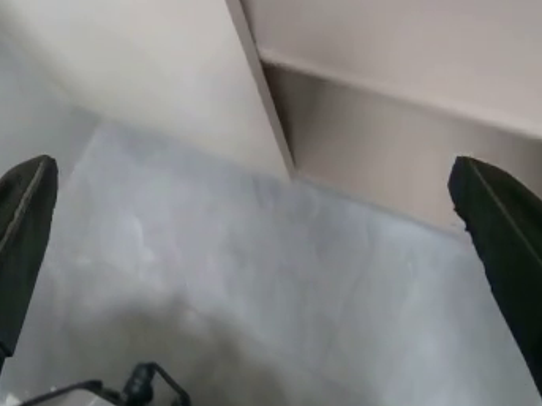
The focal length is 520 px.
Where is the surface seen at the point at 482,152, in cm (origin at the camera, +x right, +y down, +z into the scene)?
(25.3, -6.2, 64.9)

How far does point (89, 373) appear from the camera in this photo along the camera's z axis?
0.786 metres

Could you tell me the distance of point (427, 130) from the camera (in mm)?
671

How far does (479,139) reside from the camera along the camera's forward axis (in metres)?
0.643

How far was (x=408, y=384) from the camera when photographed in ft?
2.235

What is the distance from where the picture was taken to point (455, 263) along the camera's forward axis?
704 millimetres

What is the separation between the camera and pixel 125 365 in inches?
30.47

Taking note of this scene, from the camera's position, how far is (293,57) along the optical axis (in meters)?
0.475

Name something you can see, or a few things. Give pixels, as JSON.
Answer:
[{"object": "grey floor", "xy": [237, 293]}]

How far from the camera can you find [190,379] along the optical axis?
29.52 inches
